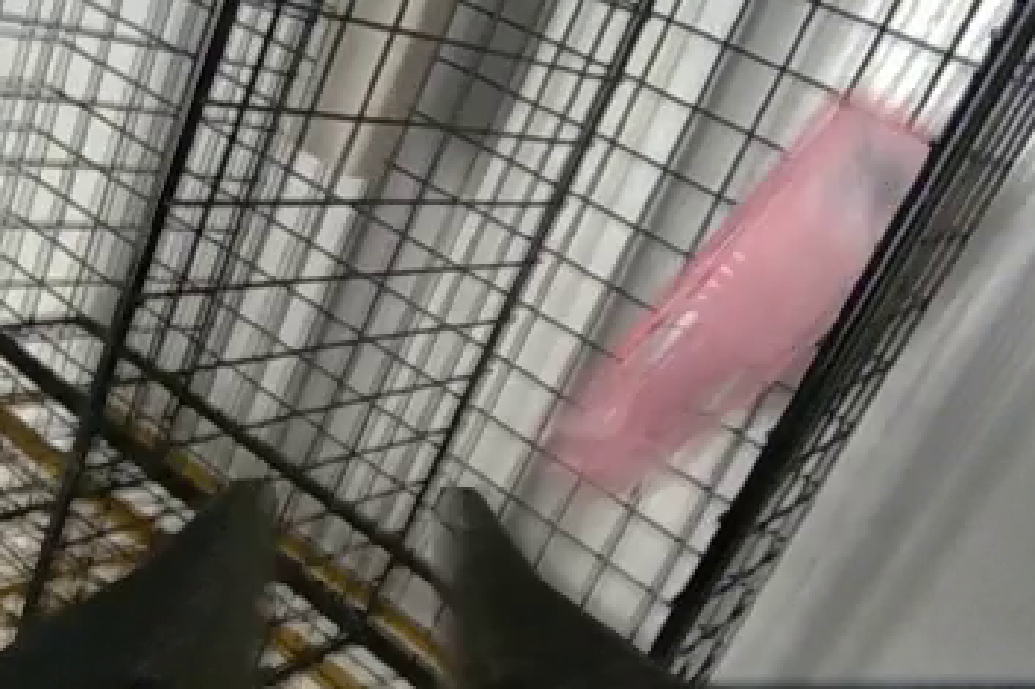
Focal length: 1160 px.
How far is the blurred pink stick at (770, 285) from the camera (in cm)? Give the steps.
True span ~ 10.8 cm
Edges: (593, 487), (914, 121)
Apparent span = sqrt((914 - 593)**2 + (487 - 121)**2) = 487 px
Depth = focal length * true span / apparent span = 1160 * 10.8 / 487 = 25.7 cm
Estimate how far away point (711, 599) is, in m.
0.160
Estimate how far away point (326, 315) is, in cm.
31.8
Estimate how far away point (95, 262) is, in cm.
36.5
